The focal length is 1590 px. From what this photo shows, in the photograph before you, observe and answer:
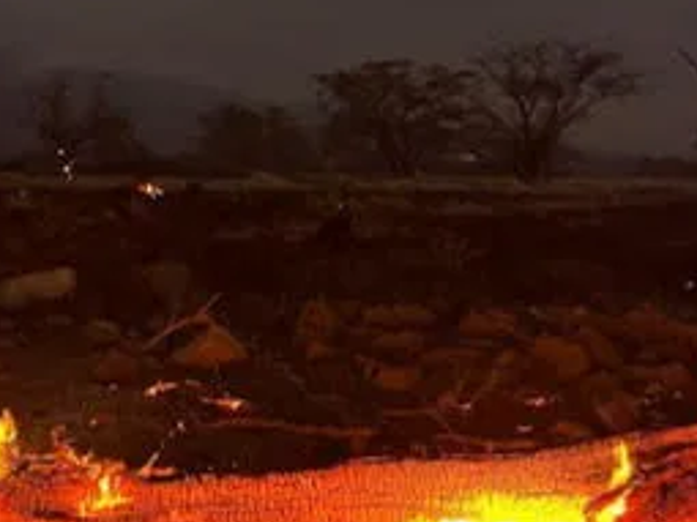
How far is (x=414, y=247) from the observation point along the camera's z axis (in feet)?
55.8

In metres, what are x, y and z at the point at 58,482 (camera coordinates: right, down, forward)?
(-1.08, 0.82, 5.83)

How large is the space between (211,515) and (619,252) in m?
12.4

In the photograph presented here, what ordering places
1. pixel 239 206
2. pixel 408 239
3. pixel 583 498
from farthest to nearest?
pixel 239 206 → pixel 408 239 → pixel 583 498

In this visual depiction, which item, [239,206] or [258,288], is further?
[239,206]

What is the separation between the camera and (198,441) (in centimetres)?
818

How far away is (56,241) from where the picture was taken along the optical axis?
16.4 metres

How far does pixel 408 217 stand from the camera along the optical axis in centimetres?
2111

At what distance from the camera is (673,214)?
22.1m

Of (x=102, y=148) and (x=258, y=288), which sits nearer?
(x=258, y=288)

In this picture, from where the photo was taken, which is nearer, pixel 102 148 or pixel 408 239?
pixel 408 239

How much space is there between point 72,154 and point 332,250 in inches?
1512

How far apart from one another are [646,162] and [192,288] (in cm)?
6383

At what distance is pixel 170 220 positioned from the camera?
18956 mm

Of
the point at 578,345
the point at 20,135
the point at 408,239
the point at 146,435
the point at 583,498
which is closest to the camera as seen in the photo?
the point at 583,498

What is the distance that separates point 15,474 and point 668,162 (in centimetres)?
7139

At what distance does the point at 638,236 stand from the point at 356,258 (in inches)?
197

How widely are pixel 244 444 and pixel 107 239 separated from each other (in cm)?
905

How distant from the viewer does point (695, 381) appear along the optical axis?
9996 mm

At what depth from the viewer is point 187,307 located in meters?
12.9

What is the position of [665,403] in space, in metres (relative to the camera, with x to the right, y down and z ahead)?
(1.85, 0.84, 9.41)

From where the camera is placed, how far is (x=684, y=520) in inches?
217

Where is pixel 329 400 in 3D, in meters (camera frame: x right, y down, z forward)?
(-0.11, 0.81, 9.22)
